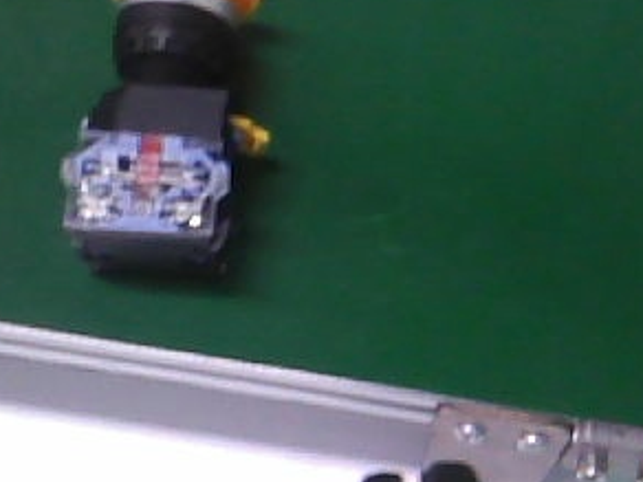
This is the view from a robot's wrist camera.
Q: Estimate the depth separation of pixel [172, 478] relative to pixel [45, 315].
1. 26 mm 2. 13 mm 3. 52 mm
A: 3.
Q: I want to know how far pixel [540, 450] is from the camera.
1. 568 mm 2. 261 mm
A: 2.
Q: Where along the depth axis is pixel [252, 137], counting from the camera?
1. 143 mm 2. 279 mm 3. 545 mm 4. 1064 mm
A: 2.
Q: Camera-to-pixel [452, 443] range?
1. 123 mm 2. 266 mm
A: 2.
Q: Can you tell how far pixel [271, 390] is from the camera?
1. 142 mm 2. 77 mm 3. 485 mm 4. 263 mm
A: 4.
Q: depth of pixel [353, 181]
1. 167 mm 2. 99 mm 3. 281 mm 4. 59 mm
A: 3.
